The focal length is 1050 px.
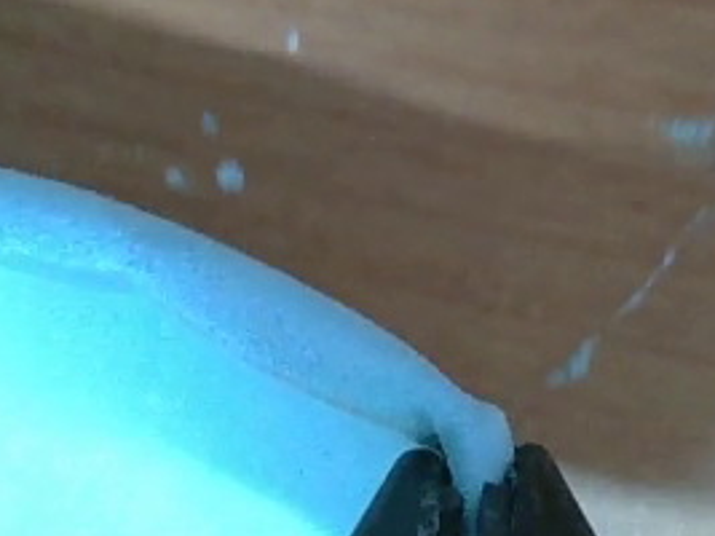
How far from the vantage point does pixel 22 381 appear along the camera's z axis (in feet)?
0.403

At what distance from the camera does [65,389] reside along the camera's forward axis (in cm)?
12.1

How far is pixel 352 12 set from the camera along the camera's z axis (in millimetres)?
114

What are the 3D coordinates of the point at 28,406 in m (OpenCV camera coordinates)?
(-0.037, 0.015, 0.124)

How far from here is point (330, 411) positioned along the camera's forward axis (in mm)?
107

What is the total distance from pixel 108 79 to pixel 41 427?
0.040m

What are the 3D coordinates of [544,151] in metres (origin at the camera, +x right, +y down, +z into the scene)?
(0.021, -0.013, 0.114)

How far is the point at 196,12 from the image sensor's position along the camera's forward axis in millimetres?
118

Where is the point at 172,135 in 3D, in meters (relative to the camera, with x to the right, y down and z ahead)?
(-0.021, -0.016, 0.123)

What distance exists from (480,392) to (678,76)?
0.042 metres

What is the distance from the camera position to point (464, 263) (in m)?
0.119

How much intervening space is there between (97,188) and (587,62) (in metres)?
0.059

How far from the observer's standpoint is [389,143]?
0.117 m

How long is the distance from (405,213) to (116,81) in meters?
0.037

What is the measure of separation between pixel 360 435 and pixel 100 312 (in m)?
0.031

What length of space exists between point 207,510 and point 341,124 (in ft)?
0.148

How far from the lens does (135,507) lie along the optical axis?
12.6 centimetres

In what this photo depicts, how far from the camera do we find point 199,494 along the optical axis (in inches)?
4.79
